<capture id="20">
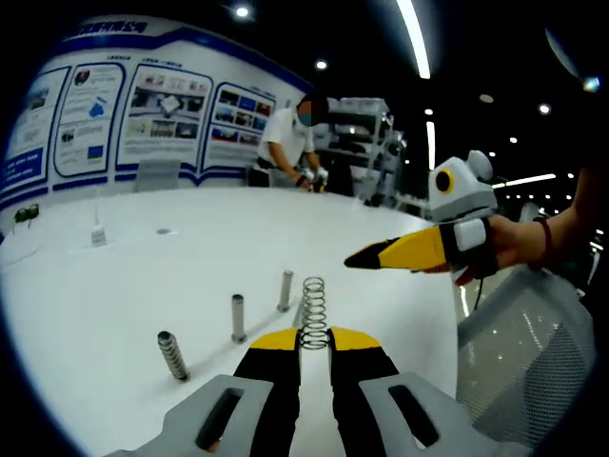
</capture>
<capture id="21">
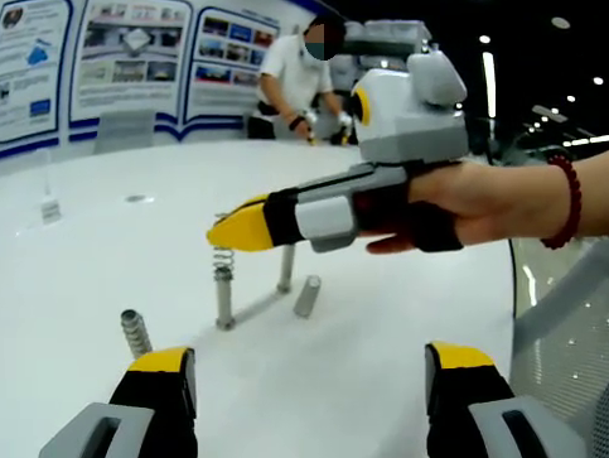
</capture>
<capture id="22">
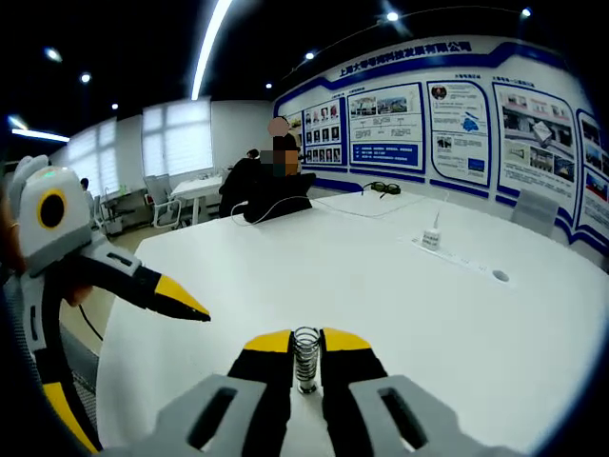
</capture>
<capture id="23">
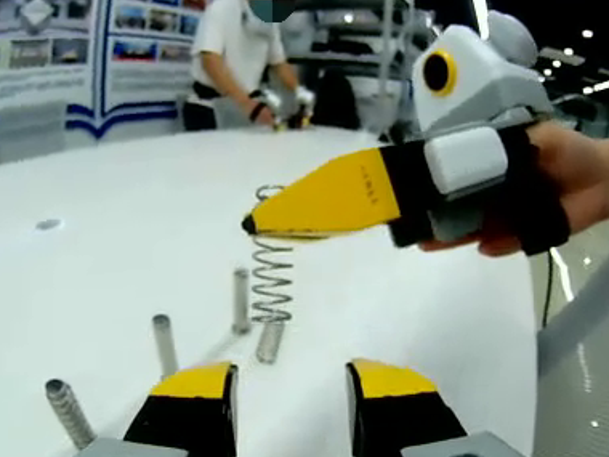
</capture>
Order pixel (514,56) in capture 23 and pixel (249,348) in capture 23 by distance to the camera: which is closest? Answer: Pixel (514,56) in capture 23
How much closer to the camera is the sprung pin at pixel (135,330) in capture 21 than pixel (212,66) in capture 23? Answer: 3.9 feet
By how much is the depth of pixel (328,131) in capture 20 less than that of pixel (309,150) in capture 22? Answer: 2.4 feet
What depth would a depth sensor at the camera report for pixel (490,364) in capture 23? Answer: 0.8 feet
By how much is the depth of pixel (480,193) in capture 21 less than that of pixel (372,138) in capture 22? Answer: 7.0 feet
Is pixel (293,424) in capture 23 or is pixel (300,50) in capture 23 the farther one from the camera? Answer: Pixel (300,50) in capture 23
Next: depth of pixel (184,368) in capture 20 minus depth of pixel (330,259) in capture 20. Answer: -1.0 feet
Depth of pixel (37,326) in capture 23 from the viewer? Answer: 0.7 feet
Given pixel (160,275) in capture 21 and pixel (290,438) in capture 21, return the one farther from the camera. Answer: Pixel (160,275) in capture 21
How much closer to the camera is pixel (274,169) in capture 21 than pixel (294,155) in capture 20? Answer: 2.7 feet
